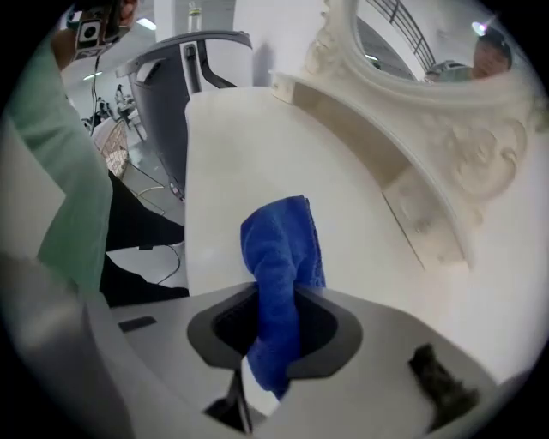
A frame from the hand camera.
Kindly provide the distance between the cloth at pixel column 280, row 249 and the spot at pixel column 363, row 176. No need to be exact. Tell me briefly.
228 millimetres
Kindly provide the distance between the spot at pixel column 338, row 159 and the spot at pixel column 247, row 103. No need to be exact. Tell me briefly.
332 millimetres
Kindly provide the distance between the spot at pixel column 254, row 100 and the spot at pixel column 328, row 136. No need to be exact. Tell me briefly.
281 millimetres
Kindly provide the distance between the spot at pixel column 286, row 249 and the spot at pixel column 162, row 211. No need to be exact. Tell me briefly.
1344 millimetres
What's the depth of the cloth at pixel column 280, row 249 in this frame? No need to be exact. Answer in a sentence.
The depth is 101 millimetres.
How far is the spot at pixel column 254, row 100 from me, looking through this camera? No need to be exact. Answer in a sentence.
Its depth is about 332 millimetres.
